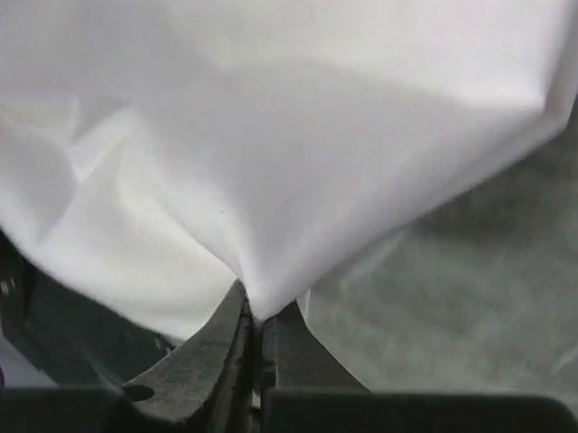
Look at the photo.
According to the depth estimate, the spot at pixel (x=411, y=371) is 9.5 inches from the camera.
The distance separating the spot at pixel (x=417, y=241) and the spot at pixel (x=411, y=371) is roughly 2.4 inches.
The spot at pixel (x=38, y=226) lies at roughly 7.4 inches from the camera.
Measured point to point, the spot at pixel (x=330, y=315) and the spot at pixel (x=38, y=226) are 5.4 inches apart.
